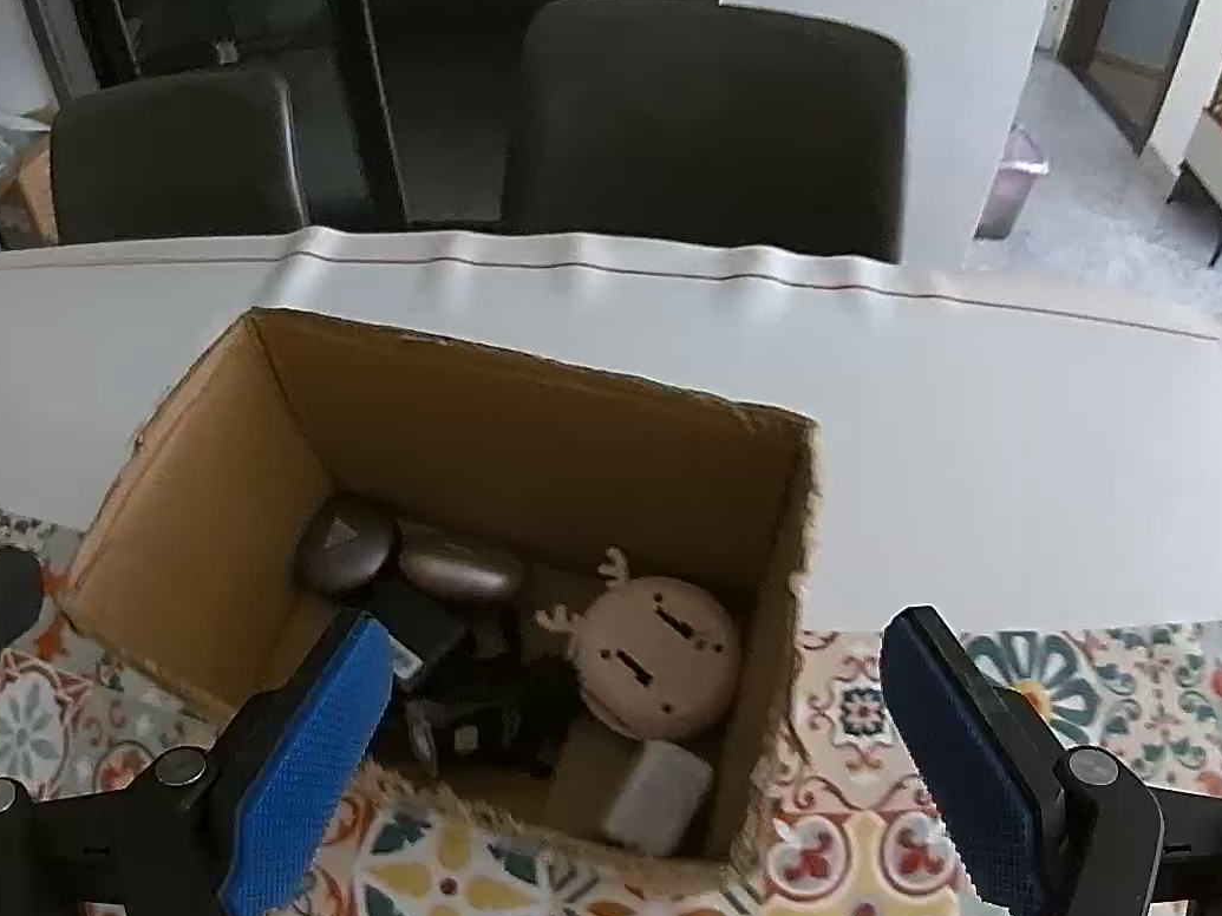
Which one is closer to the lens, the oval case at 459,570 or the small white block at 658,790, in this image?
small white block
Which one is closer to the lens, the open cardboard box at 505,414 or the grey round case at 345,545, in this image?
open cardboard box
I'd like the distance from the camera to the beige deer-face toy at 662,655. Answer in mm. Number only.
292
Ignore everything else; how wide is the beige deer-face toy at 662,655? Answer in mm. Number only.
73
